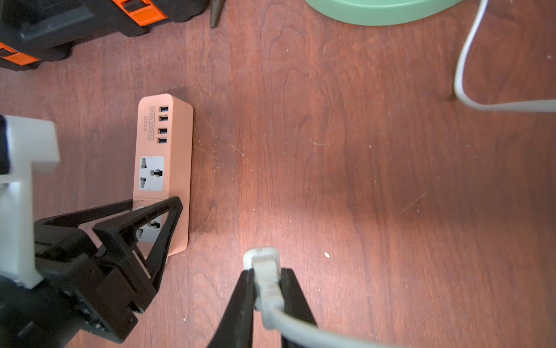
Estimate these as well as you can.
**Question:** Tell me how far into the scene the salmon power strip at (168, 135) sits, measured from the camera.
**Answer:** 0.203 m

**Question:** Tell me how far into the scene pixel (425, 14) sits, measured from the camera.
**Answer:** 0.172 m

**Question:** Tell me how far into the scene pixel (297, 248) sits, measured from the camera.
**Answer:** 0.193 m

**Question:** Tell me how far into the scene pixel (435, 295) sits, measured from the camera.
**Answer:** 0.162 m

